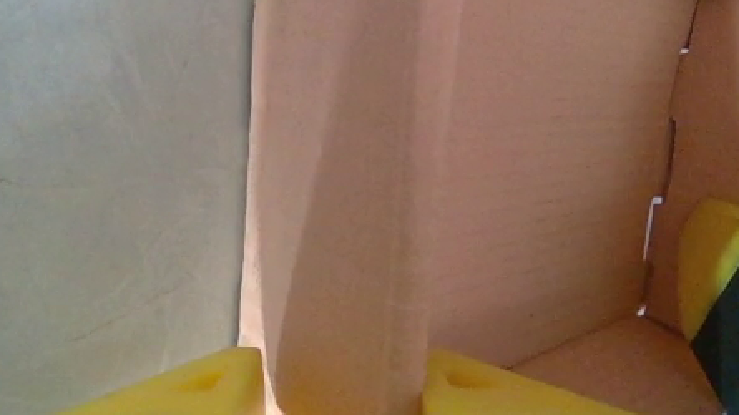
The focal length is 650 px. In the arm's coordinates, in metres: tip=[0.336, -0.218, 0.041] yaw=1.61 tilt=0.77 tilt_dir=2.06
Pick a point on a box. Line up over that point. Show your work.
Box: pixel (557, 15)
Where the gripper would land: (244, 332)
Offset right in the picture ≈ 0.075 m
Offset up in the picture ≈ 0.053 m
Picture right, in the arm's axes = (cos(yaw), sin(yaw)) = (cos(1.61), sin(1.61)) = (-0.039, 0.999)
Picture up, in the arm's axes = (-sin(yaw), cos(yaw)) = (-0.999, -0.039)
Move = offset right × picture right + offset up × picture up = 0.075 × (-0.039, 0.999) + 0.053 × (-0.999, -0.039) = (-0.056, 0.073) m
Target = tip + move = (0.336, -0.218) + (-0.056, 0.073) = (0.280, -0.145) m
Distance to move = √((-0.056)² + 0.073²) = 0.092 m
Lined up before moving (within 0.02 m)? 0.092 ≥ 0.02, so no
